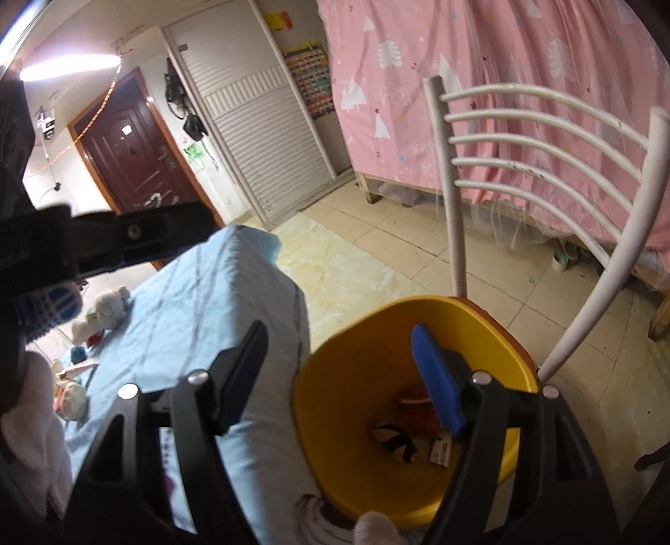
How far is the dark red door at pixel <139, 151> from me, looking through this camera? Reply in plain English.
The dark red door at pixel <139, 151> is at a depth of 5.7 ft.

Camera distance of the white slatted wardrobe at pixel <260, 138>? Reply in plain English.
The distance from the camera to the white slatted wardrobe at pixel <260, 138> is 5.8 ft.

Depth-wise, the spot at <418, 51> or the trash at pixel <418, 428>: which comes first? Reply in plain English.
The spot at <418, 51> and the trash at pixel <418, 428> differ in depth, and the closer of them is the trash at pixel <418, 428>.

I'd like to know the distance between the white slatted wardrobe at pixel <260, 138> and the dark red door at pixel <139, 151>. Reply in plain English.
The distance from the white slatted wardrobe at pixel <260, 138> to the dark red door at pixel <139, 151> is 4.3 ft.

